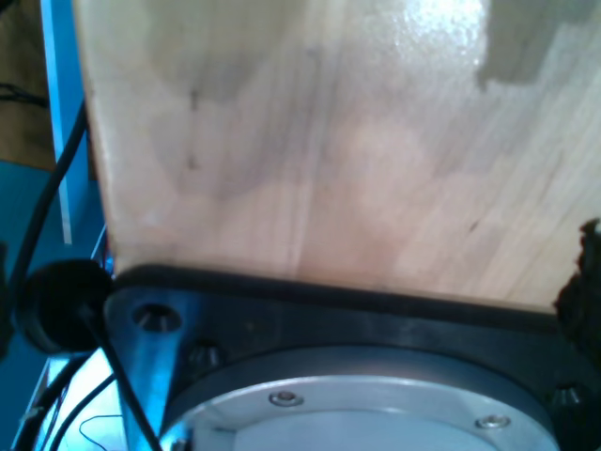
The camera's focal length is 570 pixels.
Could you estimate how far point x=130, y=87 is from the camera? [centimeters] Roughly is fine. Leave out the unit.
10
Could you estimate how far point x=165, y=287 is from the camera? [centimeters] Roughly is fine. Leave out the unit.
13
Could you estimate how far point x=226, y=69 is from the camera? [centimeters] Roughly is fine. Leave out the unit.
10
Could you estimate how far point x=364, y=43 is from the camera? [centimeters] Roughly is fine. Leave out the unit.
9
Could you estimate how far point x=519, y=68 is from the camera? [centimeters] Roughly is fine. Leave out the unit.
10
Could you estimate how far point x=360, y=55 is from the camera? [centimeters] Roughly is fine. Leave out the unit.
9
